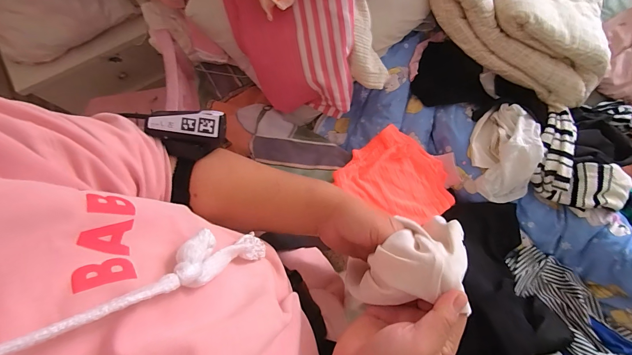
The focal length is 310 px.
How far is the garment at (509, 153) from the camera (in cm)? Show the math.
Opposite edges: (504, 104), (504, 202)
Real size ≈ 24.5 cm
Apparent size = 202 − 104 = 98 px
Distance = focal length × real size ÷ apparent size = 310 × 24.5 ÷ 98 = 77.5 cm
